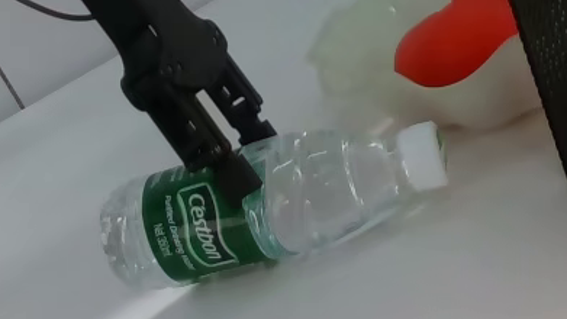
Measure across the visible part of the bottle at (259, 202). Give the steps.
Actual size ≈ 17.7 cm
Endpoints: (102, 244), (444, 155)
Size in the image = sqrt((444 - 102)^2 + (244 - 155)^2) = 353 px
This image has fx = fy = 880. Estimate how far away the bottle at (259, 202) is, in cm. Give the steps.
Depth = focal length * actual size / size in the image = 880 * 17.7 / 353 = 44.1 cm
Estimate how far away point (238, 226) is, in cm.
41.1
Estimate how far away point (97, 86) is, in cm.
86.8
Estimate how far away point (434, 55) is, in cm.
47.1
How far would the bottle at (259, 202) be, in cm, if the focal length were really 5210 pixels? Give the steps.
Depth = focal length * actual size / size in the image = 5210 * 17.7 / 353 = 261.2 cm
